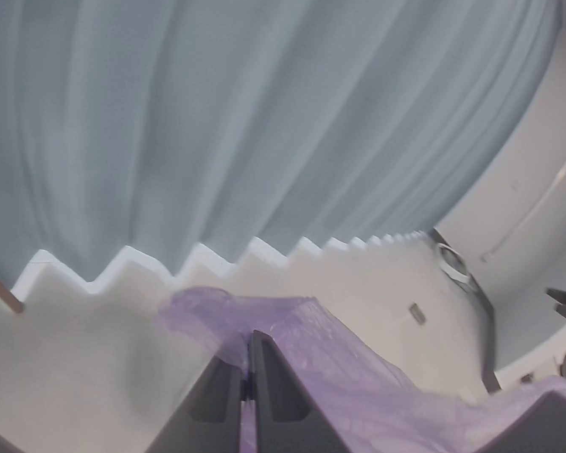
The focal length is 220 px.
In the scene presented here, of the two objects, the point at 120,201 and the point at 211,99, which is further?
the point at 120,201

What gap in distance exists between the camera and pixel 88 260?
31.2 centimetres

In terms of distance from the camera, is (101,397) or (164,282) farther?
(164,282)

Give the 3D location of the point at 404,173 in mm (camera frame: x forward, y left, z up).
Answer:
(773, -459, 192)

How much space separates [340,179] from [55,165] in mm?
578

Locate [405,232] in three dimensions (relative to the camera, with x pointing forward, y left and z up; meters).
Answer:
(1.514, -0.887, -0.044)

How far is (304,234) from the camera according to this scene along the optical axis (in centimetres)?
66.5

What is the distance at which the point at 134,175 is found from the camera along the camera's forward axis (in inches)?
13.30

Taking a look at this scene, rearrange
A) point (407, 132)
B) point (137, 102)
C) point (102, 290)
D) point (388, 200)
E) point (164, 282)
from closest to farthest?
point (137, 102) → point (102, 290) → point (164, 282) → point (407, 132) → point (388, 200)

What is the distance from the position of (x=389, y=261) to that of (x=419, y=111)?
80.9cm

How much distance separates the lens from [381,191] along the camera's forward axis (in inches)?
31.84

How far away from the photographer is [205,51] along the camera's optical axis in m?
0.216

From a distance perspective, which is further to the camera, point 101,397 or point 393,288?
point 393,288

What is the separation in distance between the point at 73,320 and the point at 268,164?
0.515 m

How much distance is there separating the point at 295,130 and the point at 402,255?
1.222 m

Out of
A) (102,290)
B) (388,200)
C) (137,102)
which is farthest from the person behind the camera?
(388,200)

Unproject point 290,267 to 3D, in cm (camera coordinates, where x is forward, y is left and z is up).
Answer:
(74.4, -2.8, -13.9)

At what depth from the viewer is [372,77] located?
0.418 m

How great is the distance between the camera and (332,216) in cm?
77.6

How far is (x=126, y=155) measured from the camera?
285 mm

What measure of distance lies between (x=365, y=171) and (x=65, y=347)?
882mm

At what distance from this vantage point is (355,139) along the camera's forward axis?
1.641ft

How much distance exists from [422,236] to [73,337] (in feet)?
7.437
